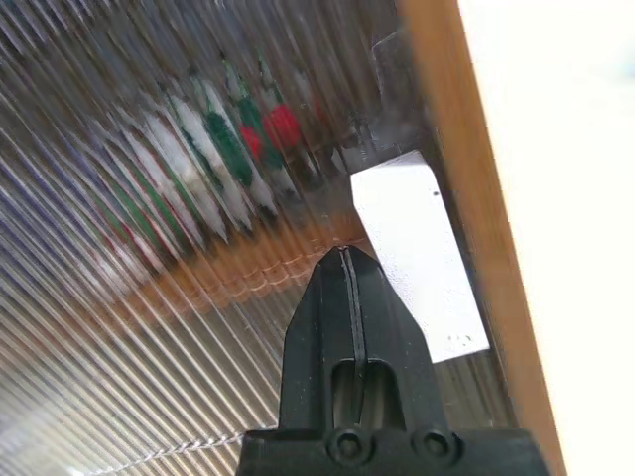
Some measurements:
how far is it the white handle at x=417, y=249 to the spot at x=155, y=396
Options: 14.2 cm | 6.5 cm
14.2 cm
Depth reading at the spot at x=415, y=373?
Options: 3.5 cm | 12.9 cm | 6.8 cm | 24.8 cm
6.8 cm
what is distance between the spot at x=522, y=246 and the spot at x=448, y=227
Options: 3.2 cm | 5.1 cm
5.1 cm
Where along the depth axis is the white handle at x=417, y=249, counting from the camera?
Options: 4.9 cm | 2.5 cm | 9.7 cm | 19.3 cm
9.7 cm
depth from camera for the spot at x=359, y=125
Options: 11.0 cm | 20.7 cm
11.0 cm
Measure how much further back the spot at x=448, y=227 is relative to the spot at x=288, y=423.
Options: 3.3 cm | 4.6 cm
3.3 cm
